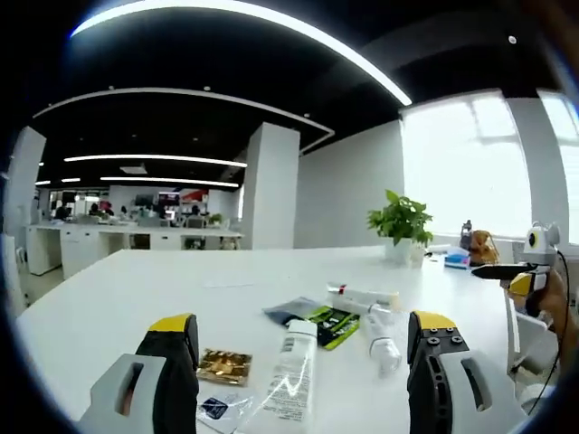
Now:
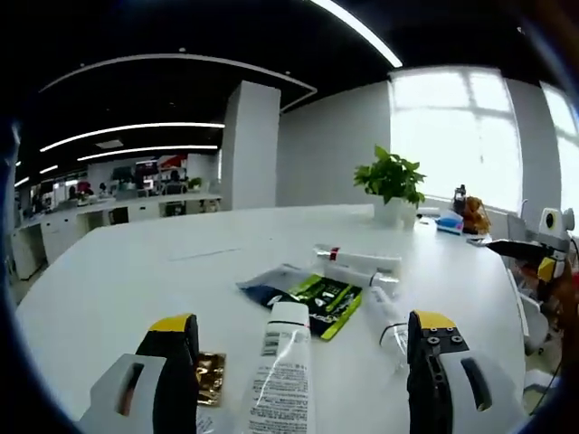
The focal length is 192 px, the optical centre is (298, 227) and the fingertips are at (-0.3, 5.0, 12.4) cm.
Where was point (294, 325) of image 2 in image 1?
[305, 335]
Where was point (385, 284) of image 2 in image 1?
[380, 312]
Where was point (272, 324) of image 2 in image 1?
[288, 334]
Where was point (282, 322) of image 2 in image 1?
[296, 332]
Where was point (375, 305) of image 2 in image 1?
[368, 325]
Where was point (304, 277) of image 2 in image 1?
[316, 307]
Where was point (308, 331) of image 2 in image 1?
[315, 340]
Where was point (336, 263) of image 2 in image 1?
[343, 297]
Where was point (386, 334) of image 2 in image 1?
[374, 345]
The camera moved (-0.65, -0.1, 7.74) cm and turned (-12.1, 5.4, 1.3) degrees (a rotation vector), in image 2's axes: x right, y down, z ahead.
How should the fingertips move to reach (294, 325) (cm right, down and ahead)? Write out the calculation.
Same point in image 1: (305, 335)
Lens distortion: too large to triangulate
Depth ≈ 15.1 cm
Right of the camera ≈ -0.3 cm
Down from the camera ≈ 8.6 cm
Offset = (right, down, depth) - fingertips = (-0.3, 8.6, 15.1) - (-0.3, 5.0, 12.4) = (0.0, 3.6, 2.7) cm
Between the fingers? no
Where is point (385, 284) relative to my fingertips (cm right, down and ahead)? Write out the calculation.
Same point in image 1: (380, 312)
Lens distortion: too large to triangulate
Depth ≈ 24.8 cm
Right of the camera ≈ 12.7 cm
Down from the camera ≈ 8.3 cm
Offset = (right, down, depth) - fingertips = (12.7, 8.3, 24.8) - (-0.3, 5.0, 12.4) = (13.0, 3.3, 12.4) cm
Between the fingers? no
